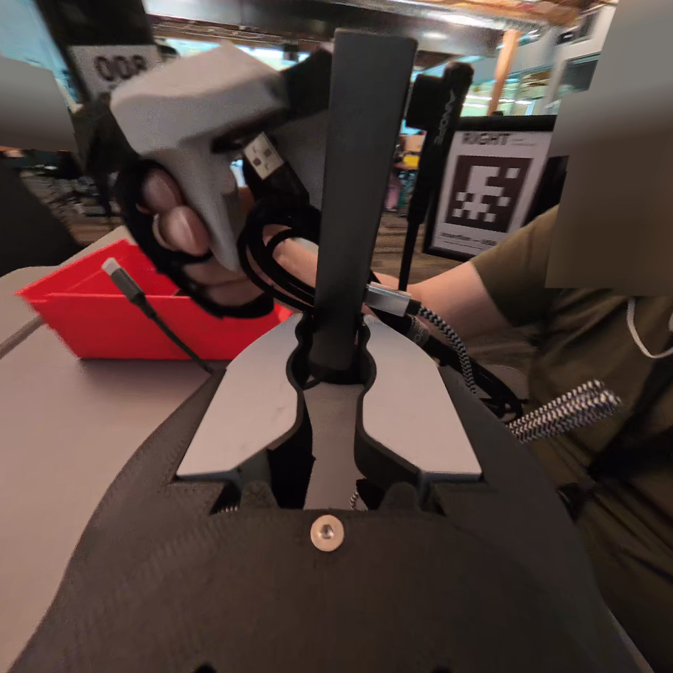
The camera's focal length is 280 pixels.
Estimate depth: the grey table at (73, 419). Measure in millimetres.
Around 303 millimetres.
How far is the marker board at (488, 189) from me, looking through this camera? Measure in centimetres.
Around 65 centimetres.
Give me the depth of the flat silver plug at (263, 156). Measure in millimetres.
Around 133 millimetres.
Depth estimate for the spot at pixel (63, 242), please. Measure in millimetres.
Around 926 millimetres.
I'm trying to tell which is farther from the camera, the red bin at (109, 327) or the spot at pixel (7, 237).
The spot at pixel (7, 237).
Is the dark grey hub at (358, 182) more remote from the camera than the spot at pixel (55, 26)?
No.
